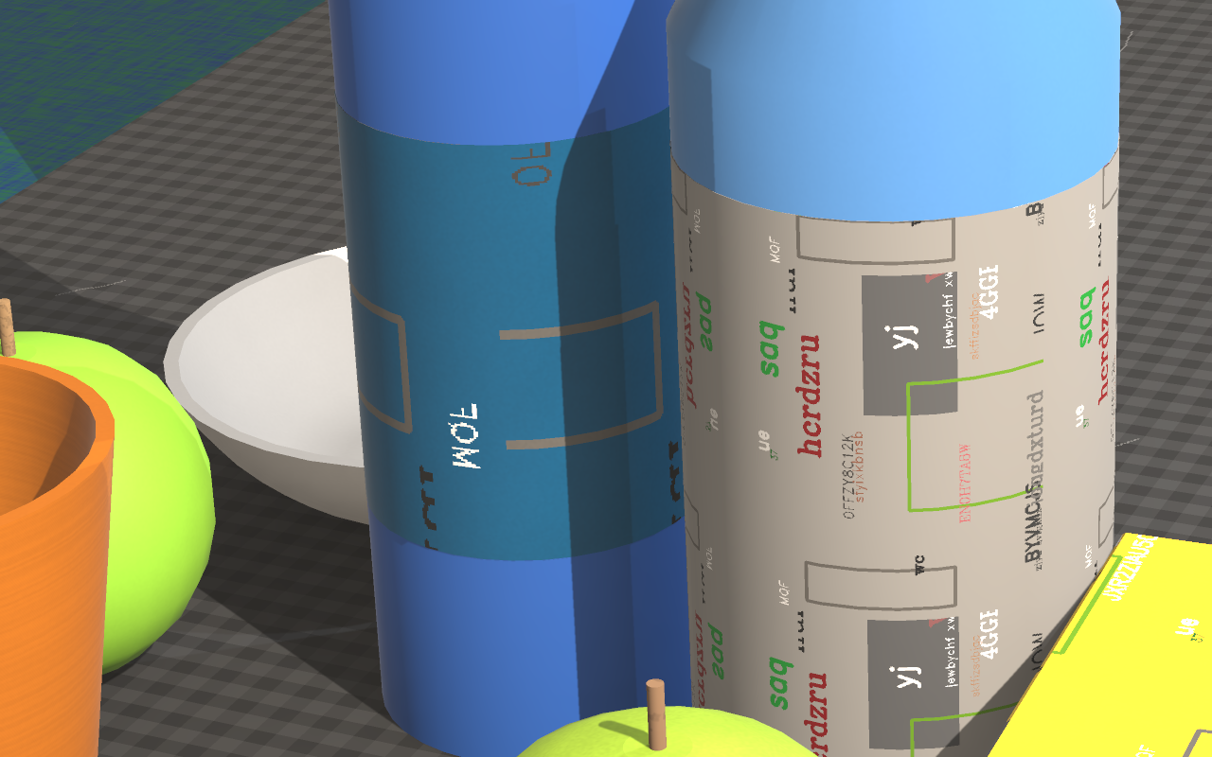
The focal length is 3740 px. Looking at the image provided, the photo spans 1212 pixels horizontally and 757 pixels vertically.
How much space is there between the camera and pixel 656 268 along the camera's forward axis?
621 millimetres

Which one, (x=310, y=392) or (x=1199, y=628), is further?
(x=310, y=392)

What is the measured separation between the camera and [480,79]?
23.47 inches

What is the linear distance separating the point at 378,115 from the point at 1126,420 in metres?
0.218

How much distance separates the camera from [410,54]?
599 millimetres

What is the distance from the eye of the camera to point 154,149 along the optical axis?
93.2 cm

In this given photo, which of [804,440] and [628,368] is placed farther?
[628,368]

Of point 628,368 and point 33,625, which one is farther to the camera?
point 628,368

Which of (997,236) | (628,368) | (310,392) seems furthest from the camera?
(310,392)

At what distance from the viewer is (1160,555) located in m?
0.598

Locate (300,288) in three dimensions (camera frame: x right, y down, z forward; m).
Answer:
(-0.064, -0.019, 0.783)

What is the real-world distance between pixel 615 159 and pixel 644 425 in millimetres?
49

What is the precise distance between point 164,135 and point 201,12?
244.0 centimetres

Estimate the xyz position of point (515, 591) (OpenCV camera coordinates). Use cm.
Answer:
(-1.5, 3.6, 63.4)

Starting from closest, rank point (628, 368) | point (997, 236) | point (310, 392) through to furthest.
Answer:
point (997, 236) < point (628, 368) < point (310, 392)

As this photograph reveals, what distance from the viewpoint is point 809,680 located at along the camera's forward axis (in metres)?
0.588

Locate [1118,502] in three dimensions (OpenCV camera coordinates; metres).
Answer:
(0.100, 0.024, 0.730)

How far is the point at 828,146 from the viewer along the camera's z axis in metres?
0.549

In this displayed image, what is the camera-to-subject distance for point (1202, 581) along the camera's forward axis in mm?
589

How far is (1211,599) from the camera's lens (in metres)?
0.584

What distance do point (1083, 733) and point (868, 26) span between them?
0.355 feet

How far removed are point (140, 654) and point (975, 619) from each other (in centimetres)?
17.2

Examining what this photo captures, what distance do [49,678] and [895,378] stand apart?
0.465 ft
